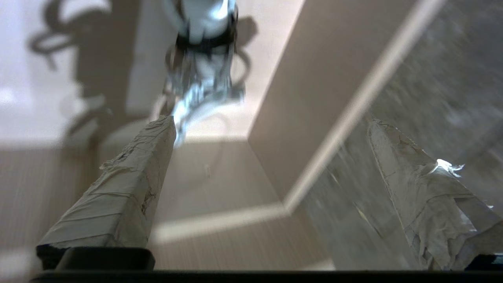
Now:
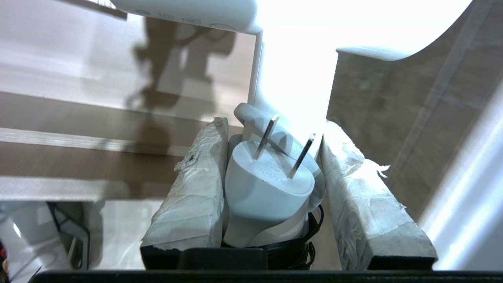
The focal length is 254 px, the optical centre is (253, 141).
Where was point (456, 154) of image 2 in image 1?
out of view
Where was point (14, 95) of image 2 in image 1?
out of view
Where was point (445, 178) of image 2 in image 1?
out of view
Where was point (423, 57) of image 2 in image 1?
out of view
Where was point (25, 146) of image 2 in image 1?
out of view
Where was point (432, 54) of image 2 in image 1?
out of view
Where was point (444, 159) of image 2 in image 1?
out of view
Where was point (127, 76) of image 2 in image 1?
[32, 114]
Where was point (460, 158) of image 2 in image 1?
out of view
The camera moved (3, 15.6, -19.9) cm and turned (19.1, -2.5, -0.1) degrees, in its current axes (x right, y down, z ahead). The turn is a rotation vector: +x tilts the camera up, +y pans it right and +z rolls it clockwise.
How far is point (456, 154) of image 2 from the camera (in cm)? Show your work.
In image 1: out of view, so can't triangulate
Depth ≈ 28.1 cm
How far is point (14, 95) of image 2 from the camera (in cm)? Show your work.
In image 1: out of view, so can't triangulate
Depth ≈ 36.6 cm
